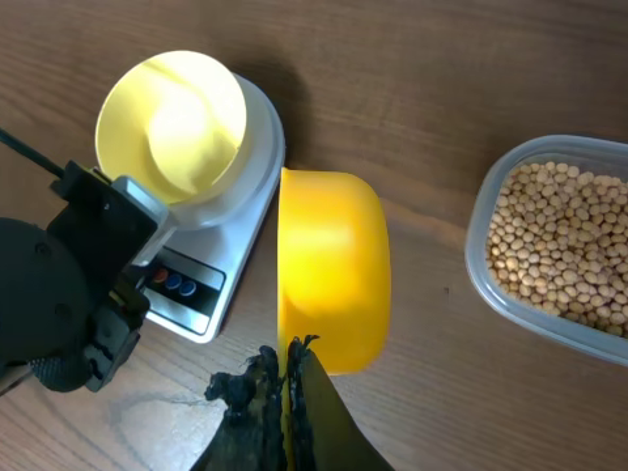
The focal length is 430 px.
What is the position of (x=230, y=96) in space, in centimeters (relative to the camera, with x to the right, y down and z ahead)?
(-6.2, -10.4, 31.2)

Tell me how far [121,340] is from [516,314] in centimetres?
23.6

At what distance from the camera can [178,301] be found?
13.44 inches

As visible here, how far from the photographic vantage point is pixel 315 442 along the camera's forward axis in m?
0.06

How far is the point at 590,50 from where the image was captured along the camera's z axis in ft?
1.15

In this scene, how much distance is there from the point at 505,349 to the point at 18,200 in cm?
46.1

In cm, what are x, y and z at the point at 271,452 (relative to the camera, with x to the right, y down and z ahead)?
(-0.6, 3.2, 6.2)

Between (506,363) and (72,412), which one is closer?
(506,363)

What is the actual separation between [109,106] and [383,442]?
0.33 metres

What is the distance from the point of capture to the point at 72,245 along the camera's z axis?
229mm

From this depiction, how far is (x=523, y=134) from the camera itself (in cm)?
34.6

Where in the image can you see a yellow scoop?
[334, 267]

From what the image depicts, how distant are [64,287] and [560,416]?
1.059 feet

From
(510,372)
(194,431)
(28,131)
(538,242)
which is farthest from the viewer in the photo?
(28,131)

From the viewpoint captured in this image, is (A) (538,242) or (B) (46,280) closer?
(B) (46,280)

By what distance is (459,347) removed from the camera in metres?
0.32

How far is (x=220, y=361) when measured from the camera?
34.6cm

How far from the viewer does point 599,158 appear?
0.27m
